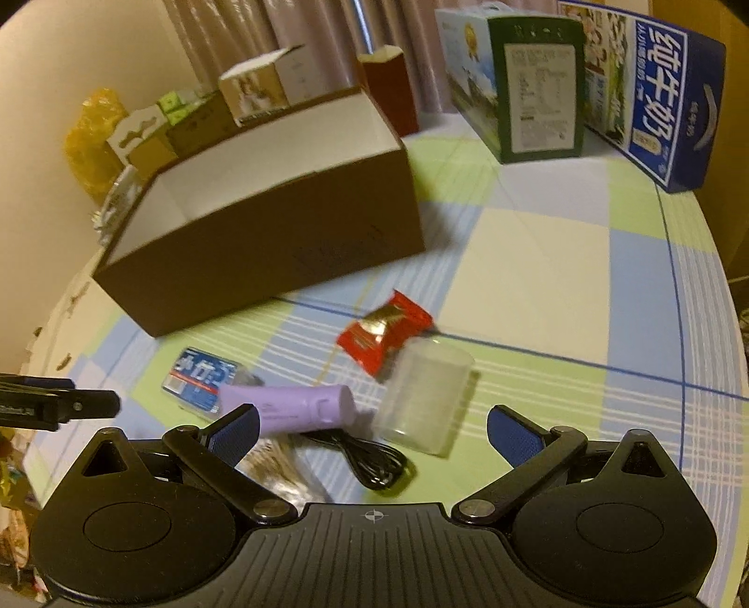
### Quick one: depth of the red candy wrapper at pixel column 378, row 334? No need to be exact.
270 millimetres

### How long is the translucent plastic cup at pixel column 422, row 397 in reality? No need to be exact.
80 millimetres

